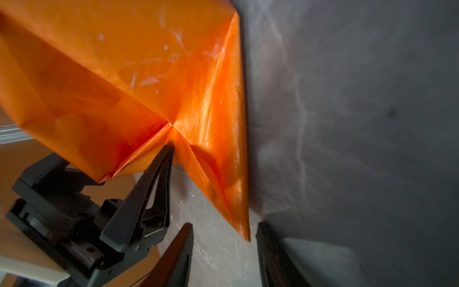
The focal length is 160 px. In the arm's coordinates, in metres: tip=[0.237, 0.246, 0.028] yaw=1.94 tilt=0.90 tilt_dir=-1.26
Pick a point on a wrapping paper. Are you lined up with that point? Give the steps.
Wrapping paper: pixel (122, 76)
Where the gripper would land if lowered straight down: (234, 225)
Gap right in the picture ≈ -0.043 m
Gap up in the picture ≈ 0.079 m
Picture right, in the arm's axes = (cos(yaw), sin(yaw)) = (cos(1.94), sin(1.94)) = (-0.361, 0.933)
Picture up, in the arm's axes = (-sin(yaw), cos(yaw)) = (-0.933, -0.361)
Move = gap right · picture right + gap up · picture up = -0.043 · (-0.361, 0.933) + 0.079 · (-0.933, -0.361) = (-0.058, -0.069) m
Target = tip + move = (0.237, 0.246) + (-0.058, -0.069) = (0.179, 0.177) m
Distance to move = √((-0.058)² + (-0.069)²) = 0.090 m
Lined up (within 0.02 m)? 0.090 ≥ 0.02, so no
